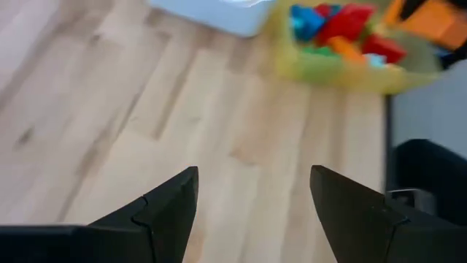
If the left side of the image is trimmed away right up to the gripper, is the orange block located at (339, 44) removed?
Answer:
no
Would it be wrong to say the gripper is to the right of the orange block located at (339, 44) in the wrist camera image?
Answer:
yes
